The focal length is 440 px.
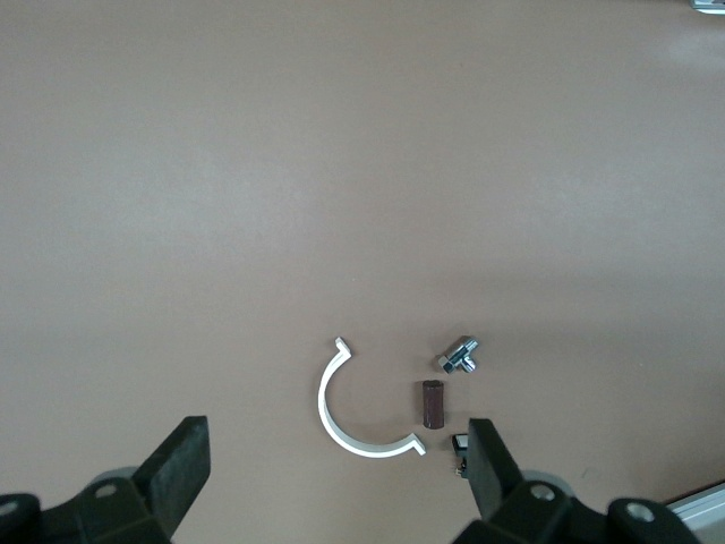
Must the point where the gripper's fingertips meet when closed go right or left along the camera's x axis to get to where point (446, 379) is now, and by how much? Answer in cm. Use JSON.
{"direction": "right", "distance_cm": 12.4}

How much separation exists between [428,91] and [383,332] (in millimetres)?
331

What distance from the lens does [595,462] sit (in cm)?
63.5

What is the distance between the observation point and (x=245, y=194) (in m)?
0.592

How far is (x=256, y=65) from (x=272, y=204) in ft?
0.602

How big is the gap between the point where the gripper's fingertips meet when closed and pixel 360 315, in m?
0.445

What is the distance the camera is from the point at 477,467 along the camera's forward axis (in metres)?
0.141

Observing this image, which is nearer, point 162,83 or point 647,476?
point 162,83

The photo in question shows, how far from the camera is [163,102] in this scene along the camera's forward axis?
579 mm

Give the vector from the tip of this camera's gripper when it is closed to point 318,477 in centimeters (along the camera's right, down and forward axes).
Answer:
(-5.8, 22.7, 46.6)

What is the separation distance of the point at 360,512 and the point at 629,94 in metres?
0.694

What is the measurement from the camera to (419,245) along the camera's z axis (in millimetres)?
602

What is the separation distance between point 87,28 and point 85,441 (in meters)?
0.563

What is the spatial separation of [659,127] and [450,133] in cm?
28.7

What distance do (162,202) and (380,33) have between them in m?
0.367

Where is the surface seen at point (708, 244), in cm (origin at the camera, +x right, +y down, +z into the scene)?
(47.9, -4.6, 60.8)

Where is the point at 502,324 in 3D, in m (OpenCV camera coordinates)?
(0.191, 0.067, 0.614)

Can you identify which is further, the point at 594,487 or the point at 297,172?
the point at 594,487

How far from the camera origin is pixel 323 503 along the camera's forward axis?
0.634m

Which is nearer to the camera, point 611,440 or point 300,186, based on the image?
point 300,186

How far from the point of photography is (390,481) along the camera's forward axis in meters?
0.632

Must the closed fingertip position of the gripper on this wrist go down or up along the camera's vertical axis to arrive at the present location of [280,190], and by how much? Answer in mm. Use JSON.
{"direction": "up", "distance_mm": 178}

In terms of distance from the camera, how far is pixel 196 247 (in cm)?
59.7

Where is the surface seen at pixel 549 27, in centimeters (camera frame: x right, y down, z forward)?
(24.4, -33.1, 57.8)

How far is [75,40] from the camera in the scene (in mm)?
570
